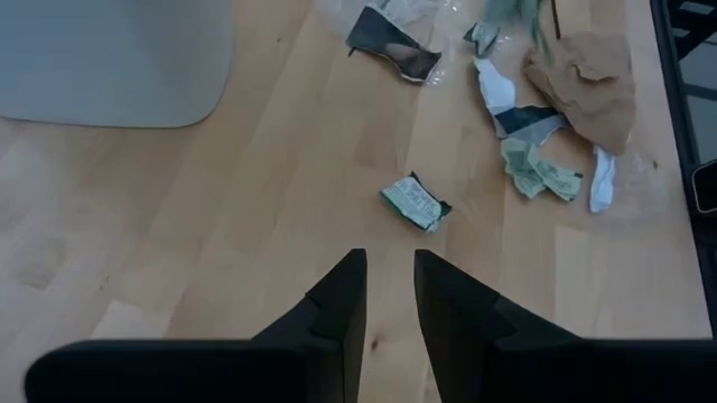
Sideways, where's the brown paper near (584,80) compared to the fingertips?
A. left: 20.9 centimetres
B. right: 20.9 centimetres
B.
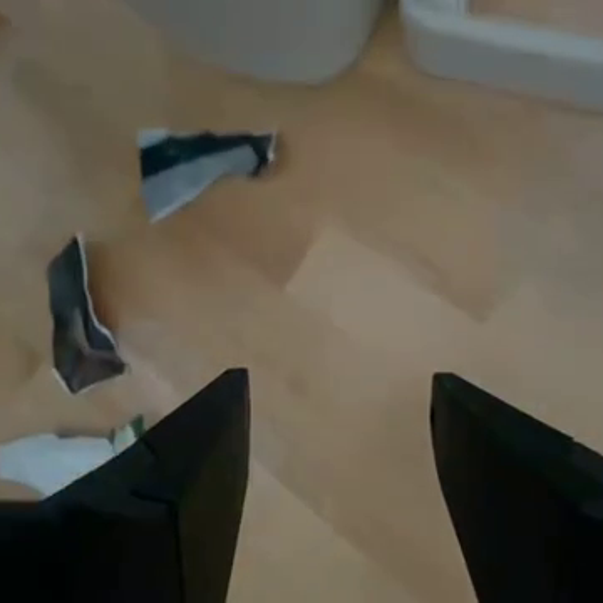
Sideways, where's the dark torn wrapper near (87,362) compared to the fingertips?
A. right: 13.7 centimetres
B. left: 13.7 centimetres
B.
